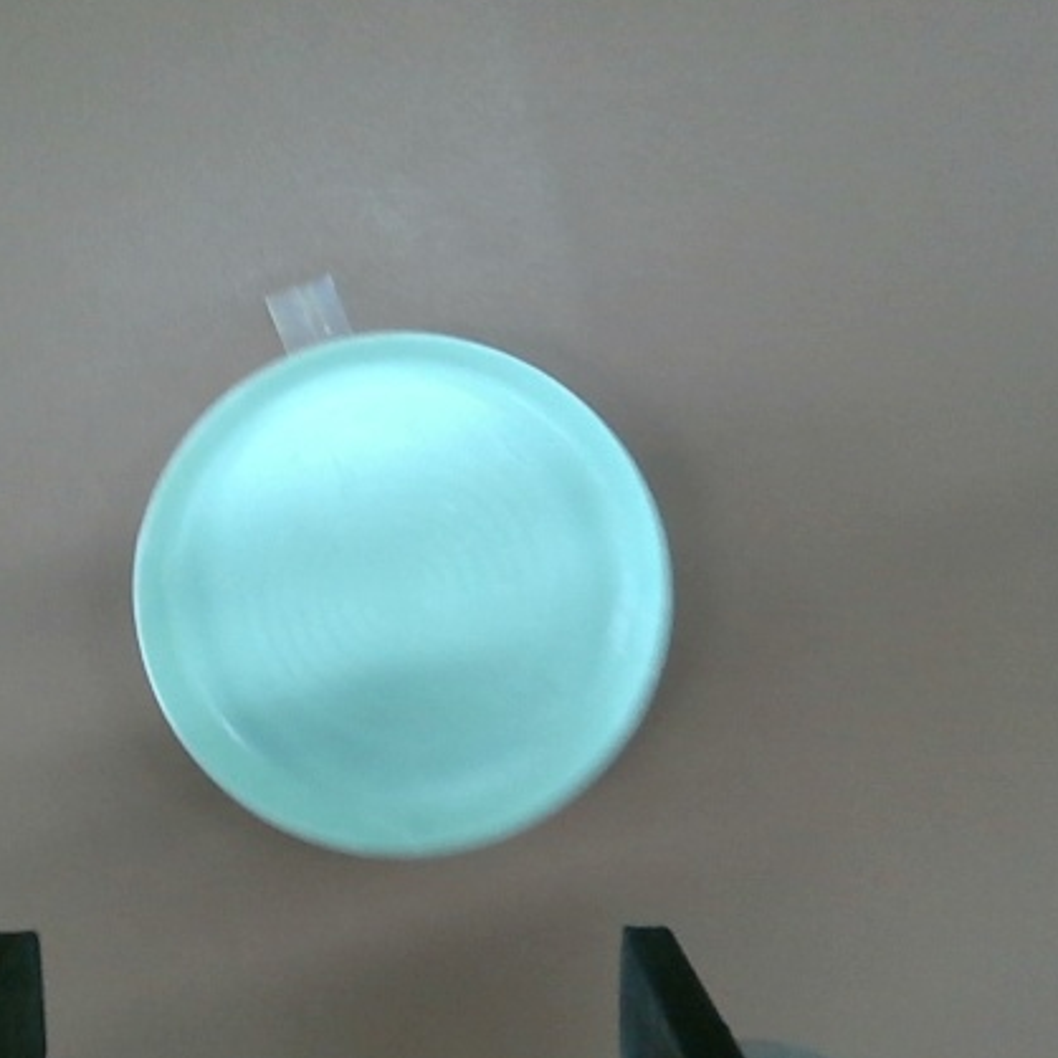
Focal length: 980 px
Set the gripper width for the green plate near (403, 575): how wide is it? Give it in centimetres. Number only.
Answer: 18.9
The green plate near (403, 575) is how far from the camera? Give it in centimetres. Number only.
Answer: 34.8
